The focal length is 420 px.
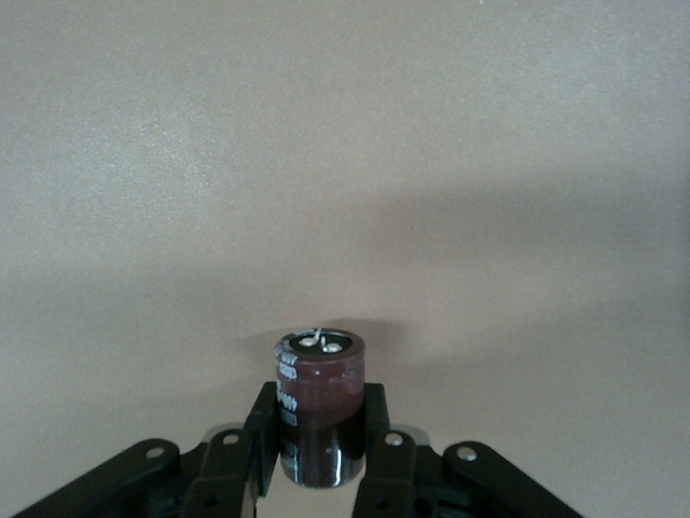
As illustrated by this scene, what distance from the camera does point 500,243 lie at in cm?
16.3

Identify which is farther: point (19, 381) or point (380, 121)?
point (19, 381)

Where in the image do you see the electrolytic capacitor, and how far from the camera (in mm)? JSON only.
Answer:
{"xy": [319, 403], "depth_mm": 129}

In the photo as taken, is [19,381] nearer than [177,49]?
No

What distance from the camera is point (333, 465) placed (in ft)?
0.438

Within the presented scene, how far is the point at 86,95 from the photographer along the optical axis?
0.515ft

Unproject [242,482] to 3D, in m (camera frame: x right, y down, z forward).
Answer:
(-0.024, 0.049, 0.093)

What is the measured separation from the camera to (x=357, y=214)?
0.162 m

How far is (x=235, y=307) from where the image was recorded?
0.559 feet

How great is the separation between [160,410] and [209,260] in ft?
0.233

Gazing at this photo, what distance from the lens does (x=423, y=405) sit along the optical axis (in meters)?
0.176

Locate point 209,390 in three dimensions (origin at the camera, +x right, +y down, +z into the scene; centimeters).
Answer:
(-5.9, 5.4, 17.8)

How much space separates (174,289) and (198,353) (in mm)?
29

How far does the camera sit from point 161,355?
0.575 ft

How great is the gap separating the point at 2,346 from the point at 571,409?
243mm

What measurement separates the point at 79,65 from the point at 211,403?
5.61 inches

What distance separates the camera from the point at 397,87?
15.4cm
